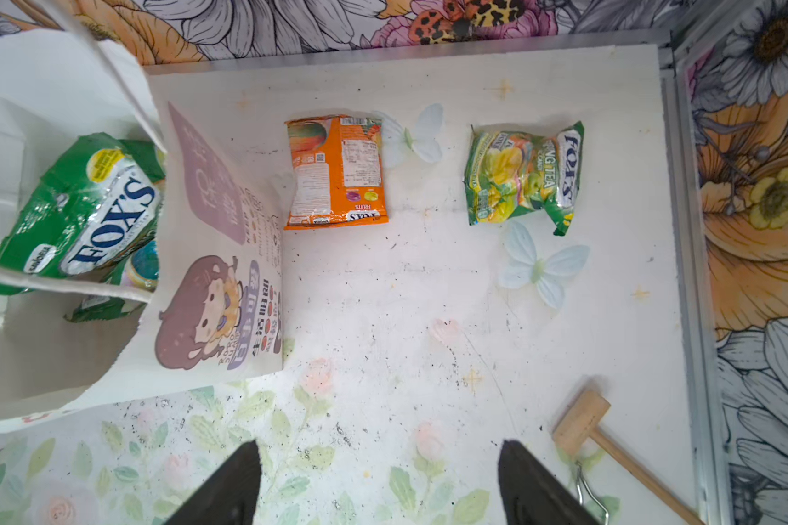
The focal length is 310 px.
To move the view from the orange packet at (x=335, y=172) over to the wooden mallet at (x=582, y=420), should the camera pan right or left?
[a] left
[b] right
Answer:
[b]
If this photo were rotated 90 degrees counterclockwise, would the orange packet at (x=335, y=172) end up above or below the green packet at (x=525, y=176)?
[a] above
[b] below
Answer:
[b]
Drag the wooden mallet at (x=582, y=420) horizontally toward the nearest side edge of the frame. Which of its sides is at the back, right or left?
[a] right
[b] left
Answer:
[b]
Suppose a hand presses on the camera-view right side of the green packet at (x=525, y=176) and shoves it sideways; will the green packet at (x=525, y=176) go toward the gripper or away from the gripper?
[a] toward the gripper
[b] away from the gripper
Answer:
[a]
